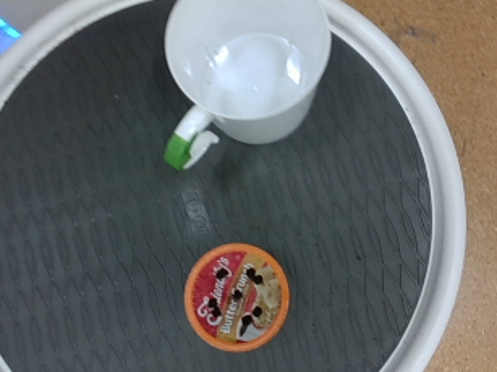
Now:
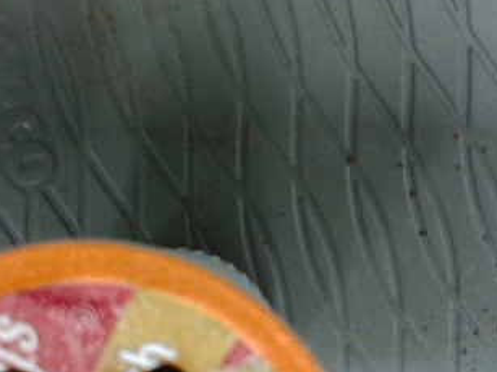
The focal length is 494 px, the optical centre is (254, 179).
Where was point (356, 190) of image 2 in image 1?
[300, 243]
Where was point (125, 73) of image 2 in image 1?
[231, 206]
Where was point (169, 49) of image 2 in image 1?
[244, 199]
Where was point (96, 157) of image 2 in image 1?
[221, 231]
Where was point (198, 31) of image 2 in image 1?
[253, 194]
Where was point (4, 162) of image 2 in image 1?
[193, 232]
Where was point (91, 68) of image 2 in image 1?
[221, 205]
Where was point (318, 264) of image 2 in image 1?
[288, 266]
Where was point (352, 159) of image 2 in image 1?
[299, 234]
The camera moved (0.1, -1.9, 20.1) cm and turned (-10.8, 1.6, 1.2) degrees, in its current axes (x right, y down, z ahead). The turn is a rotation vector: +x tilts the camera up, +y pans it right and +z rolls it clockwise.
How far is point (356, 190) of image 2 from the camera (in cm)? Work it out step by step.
In image 1: (300, 243)
Lens distortion: small
With the camera's turn undone = (300, 243) rotated by (10.8, -1.6, -1.2) degrees = (286, 149)
Shift in x = 286 - 356 = -70 px
Pixels from centre = 286 - 254 = 32 px
Depth = (focal length * move right - pixels from centre * move ahead) / shift = (494 * 0.1 - 32 * 20.1) / (-70) = (49.4 - 643.2) / (-70) = -593.8 / (-70) = 8.5 cm
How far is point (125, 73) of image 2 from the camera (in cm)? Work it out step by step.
In image 1: (231, 206)
Lens distortion: small
With the camera's turn undone = (231, 206) rotated by (10.8, -1.6, -1.2) degrees = (216, 113)
Shift in x = 216 - 125 = 91 px
Pixels from centre = 216 - 254 = -38 px
Depth = (focal length * move right - pixels from centre * move ahead) / shift = (494 * 0.1 - (-38) * 20.1) / 91 = (49.4 - (-763.8)) / 91 = 813.2 / 91 = 8.9 cm
